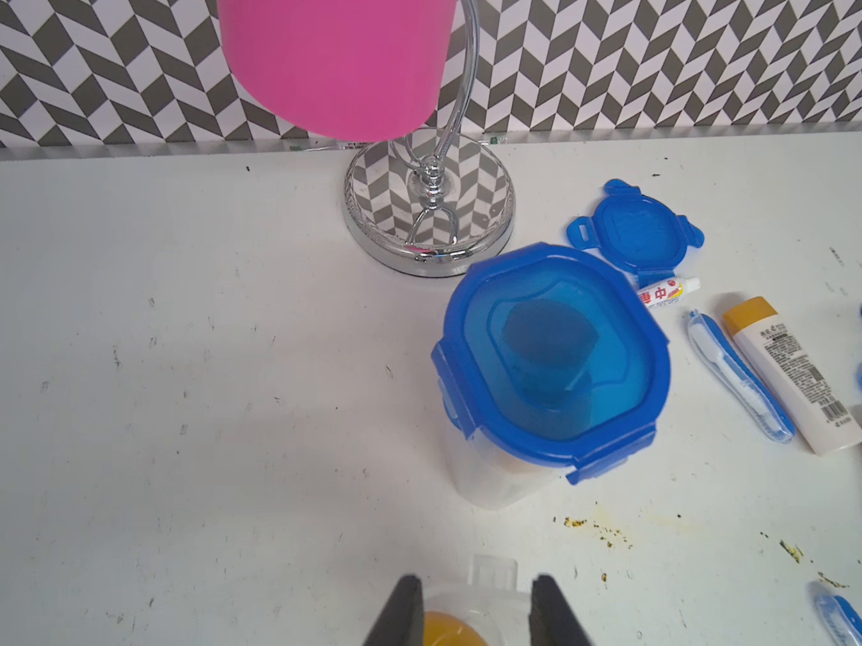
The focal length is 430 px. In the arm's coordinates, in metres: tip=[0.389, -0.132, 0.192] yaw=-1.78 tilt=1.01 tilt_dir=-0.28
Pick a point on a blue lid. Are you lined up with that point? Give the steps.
Blue lid: pixel (549, 354)
Where the gripper would land if it went straight down: (425, 605)
Offset right in the picture ~ 0.038 m
Offset up in the picture ~ 0.075 m
Picture right, in the arm's axes = (cos(yaw), sin(yaw)) = (cos(-1.78), sin(-1.78)) = (-0.208, -0.978)
Picture up, in the arm's axes = (-sin(yaw), cos(yaw)) = (0.978, -0.208)
Move = offset right * picture right + offset up * picture up = 0.038 * (-0.208, -0.978) + 0.075 * (0.978, -0.208) = (0.065, -0.053) m
Target = tip + move = (0.389, -0.132) + (0.065, -0.053) = (0.454, -0.185) m
Length of the move = sqrt(0.065**2 + (-0.053)**2) = 0.084 m
Lined up (within 0.02 m)? 0.084 >= 0.02, so no
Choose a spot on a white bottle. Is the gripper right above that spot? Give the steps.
White bottle: pixel (771, 349)
Where the gripper would land if it went straight down: (425, 605)
Offset right in the picture ~ 0.253 m
Offset up in the picture ~ 0.158 m
Picture right, in the arm's axes = (cos(yaw), sin(yaw)) = (cos(-1.78), sin(-1.78)) = (-0.208, -0.978)
Picture up, in the arm's axes = (-sin(yaw), cos(yaw)) = (0.978, -0.208)
Move = offset right * picture right + offset up * picture up = 0.253 * (-0.208, -0.978) + 0.158 * (0.978, -0.208) = (0.102, -0.280) m
Target = tip + move = (0.389, -0.132) + (0.102, -0.280) = (0.491, -0.412) m
Length of the move = sqrt(0.102**2 + (-0.280)**2) = 0.298 m
Lined up (within 0.02 m)? 0.298 >= 0.02, so no
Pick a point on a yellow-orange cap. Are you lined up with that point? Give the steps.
Yellow-orange cap: pixel (754, 309)
Where the gripper would land if it went straight down: (425, 605)
Offset right in the picture ~ 0.251 m
Offset up in the picture ~ 0.192 m
Picture right, in the arm's axes = (cos(yaw), sin(yaw)) = (cos(-1.78), sin(-1.78)) = (-0.208, -0.978)
Picture up, in the arm's axes = (-sin(yaw), cos(yaw)) = (0.978, -0.208)
Move = offset right * picture right + offset up * picture up = 0.251 * (-0.208, -0.978) + 0.192 * (0.978, -0.208) = (0.136, -0.285) m
Target = tip + move = (0.389, -0.132) + (0.136, -0.285) = (0.525, -0.417) m
Length of the move = sqrt(0.136**2 + (-0.285)**2) = 0.316 m
Lined up (within 0.02 m)? 0.316 >= 0.02, so no
